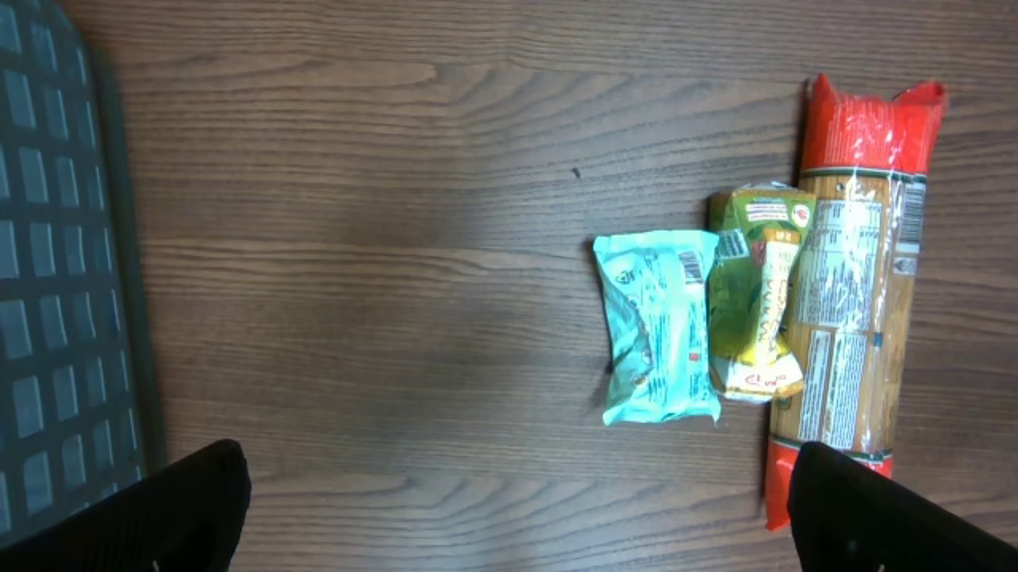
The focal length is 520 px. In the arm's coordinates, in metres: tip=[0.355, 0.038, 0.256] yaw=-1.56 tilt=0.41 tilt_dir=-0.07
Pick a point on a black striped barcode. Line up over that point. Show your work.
Black striped barcode: pixel (910, 235)
Going straight down, the gripper lands at: (496, 316)
Gap right in the picture ≈ 0.263 m
Gap up in the picture ≈ 0.057 m
Picture right, in the arm's axes = (cos(yaw), sin(yaw)) = (cos(-1.56), sin(-1.56)) = (0.011, -1.000)
Picture up, in the arm's axes = (-sin(yaw), cos(yaw)) = (1.000, 0.011)
Move = gap right × picture right + gap up × picture up = 0.263 × (0.011, -1.000) + 0.057 × (1.000, 0.011) = (0.060, -0.262) m
Target = tip + move = (0.355, 0.038) + (0.060, -0.262) = (0.415, -0.224) m
Length of the move = √(0.060² + (-0.262)²) = 0.269 m
Lined up to begin with (within 0.02 m)? 0.269 ≥ 0.02, so no
